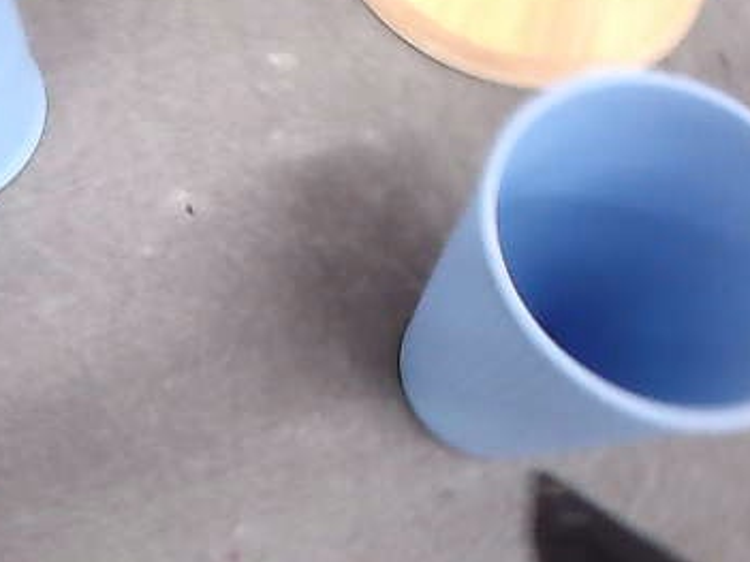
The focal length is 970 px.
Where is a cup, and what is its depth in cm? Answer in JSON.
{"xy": [639, 281], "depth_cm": 27.9}
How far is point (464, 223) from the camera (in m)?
0.225
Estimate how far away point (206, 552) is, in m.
0.281
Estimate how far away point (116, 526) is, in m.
0.280
